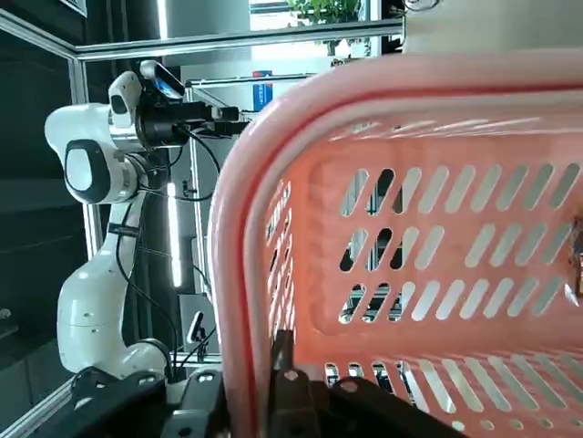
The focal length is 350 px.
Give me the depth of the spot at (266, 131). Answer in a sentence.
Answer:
The z-distance from the camera to the spot at (266, 131) is 88 millimeters.
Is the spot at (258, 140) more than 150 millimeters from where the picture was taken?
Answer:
No.
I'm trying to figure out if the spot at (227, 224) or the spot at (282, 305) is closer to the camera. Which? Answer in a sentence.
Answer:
Comparing the spot at (227, 224) and the spot at (282, 305), the smaller distance from the camera belongs to the spot at (227, 224).
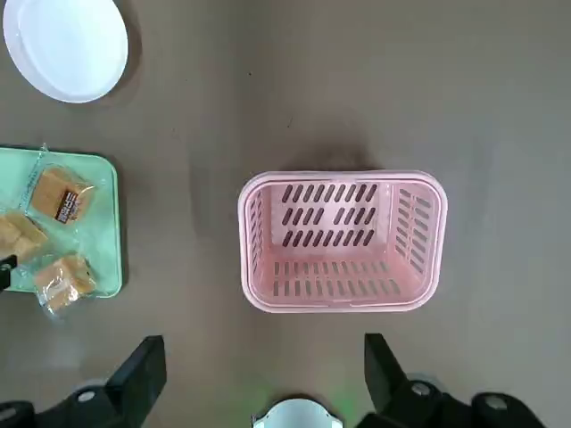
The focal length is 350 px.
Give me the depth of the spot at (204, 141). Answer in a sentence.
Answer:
The z-distance from the camera to the spot at (204, 141) is 575 millimeters.
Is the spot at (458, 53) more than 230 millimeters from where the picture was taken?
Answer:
Yes.
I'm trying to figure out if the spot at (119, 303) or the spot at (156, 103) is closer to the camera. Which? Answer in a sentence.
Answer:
Comparing the spot at (119, 303) and the spot at (156, 103), the smaller distance from the camera belongs to the spot at (156, 103).
